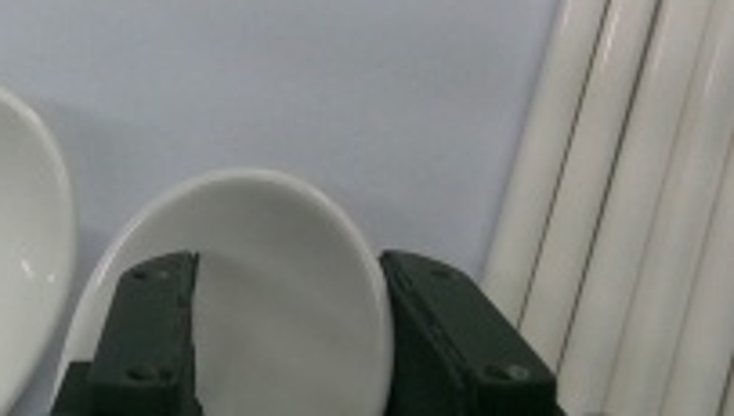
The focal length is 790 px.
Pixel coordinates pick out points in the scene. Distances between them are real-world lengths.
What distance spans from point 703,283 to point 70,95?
107 millimetres

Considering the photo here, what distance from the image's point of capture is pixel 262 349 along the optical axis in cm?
9.4

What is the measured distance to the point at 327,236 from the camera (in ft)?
0.30

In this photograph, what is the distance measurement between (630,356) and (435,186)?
0.04 m

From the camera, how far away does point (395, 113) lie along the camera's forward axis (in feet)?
0.45

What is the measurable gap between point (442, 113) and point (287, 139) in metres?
0.03

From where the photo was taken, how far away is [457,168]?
13.4 cm

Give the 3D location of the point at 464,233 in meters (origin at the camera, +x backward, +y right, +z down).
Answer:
(-0.128, 0.015, 0.004)

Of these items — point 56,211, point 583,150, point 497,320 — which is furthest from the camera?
point 583,150

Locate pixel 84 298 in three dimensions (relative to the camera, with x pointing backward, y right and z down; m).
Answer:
(-0.111, -0.042, 0.013)

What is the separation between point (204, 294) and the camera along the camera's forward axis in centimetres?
9.6

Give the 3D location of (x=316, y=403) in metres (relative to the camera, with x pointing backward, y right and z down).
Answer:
(-0.090, -0.006, 0.023)

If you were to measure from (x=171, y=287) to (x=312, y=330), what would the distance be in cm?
1.8

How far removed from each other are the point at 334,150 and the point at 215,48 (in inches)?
1.24

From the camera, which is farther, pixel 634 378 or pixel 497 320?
pixel 634 378

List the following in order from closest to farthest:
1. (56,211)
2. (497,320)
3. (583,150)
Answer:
(497,320), (56,211), (583,150)

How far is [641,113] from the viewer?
13.3 cm

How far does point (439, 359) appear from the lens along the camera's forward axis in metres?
0.08

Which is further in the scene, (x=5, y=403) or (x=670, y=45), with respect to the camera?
(x=670, y=45)

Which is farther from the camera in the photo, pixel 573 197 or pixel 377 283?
pixel 573 197

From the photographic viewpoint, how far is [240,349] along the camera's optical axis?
9.4 centimetres

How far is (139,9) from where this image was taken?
5.90 inches

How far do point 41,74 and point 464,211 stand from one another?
0.267ft
